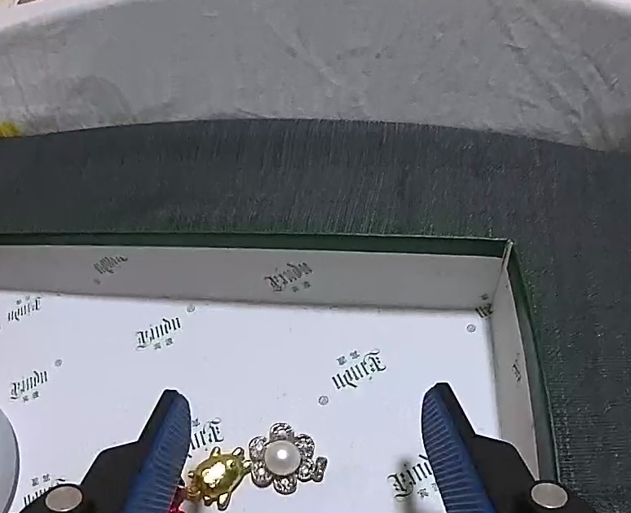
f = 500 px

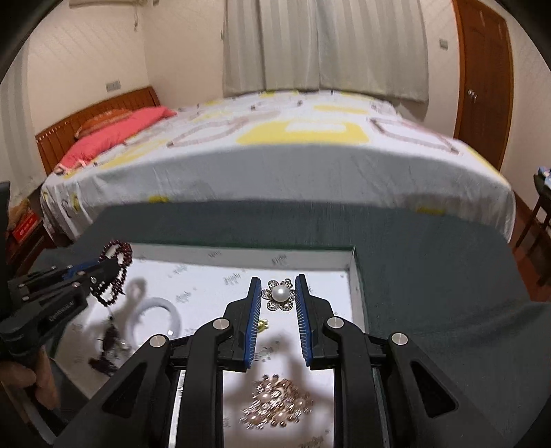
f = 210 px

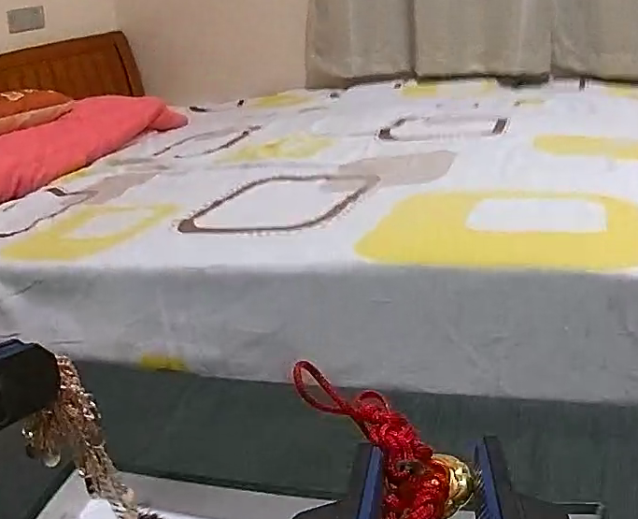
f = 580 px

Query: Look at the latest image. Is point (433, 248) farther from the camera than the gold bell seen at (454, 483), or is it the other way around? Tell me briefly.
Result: It's point (433, 248).
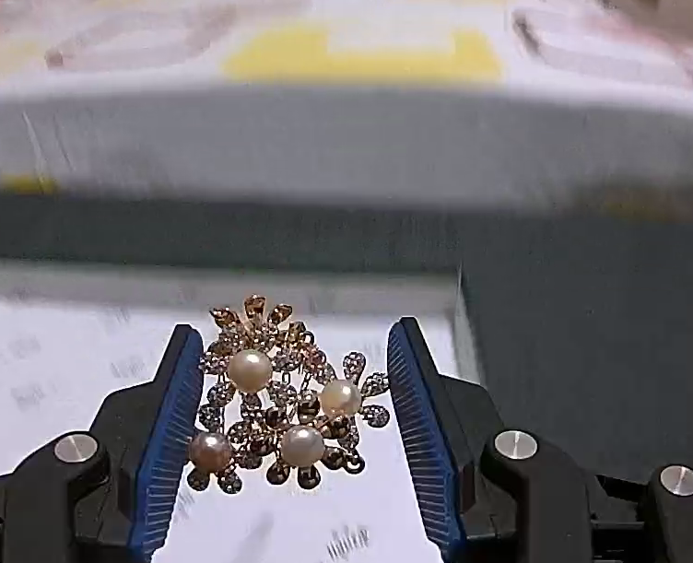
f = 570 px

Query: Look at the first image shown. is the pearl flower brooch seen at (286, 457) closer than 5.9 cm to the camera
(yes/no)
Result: No.
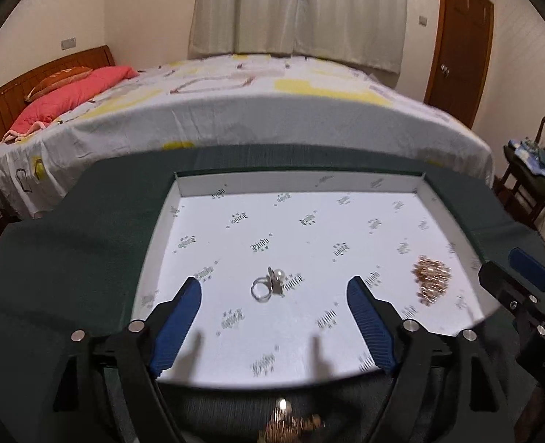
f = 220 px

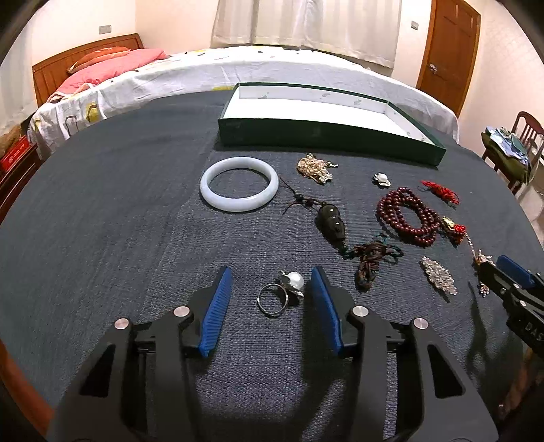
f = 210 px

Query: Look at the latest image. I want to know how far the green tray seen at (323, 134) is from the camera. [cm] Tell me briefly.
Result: Around 22.0 cm.
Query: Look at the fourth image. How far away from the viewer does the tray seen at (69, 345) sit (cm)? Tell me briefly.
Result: It's 30.0 cm away.
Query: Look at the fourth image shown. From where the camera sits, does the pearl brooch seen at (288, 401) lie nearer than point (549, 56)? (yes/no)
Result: Yes.
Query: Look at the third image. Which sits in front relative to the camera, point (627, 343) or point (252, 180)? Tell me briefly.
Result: Point (627, 343) is closer to the camera.
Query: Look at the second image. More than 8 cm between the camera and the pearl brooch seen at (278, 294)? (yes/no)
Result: Yes.
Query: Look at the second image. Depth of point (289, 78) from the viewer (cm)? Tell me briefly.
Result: I'd estimate 129.3 cm.
